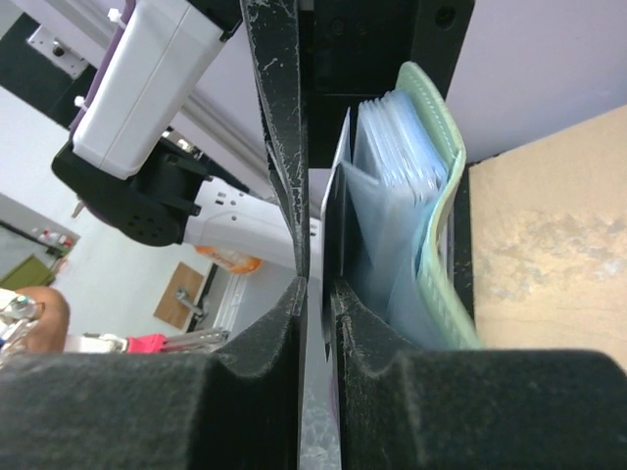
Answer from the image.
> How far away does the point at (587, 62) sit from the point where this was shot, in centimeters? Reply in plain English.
Along the camera's viewing axis, the point at (587, 62) is 49.4 cm out.
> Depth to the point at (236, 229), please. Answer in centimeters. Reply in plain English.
The image puts the point at (236, 229) at a depth of 40.1 cm.
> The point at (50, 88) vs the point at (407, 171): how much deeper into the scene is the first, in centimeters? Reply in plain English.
From the camera, the point at (50, 88) is more distant than the point at (407, 171) by 86.0 cm.
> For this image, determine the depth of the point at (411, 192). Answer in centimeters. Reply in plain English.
As far as I can tell, the point at (411, 192) is 10.4 cm from the camera.
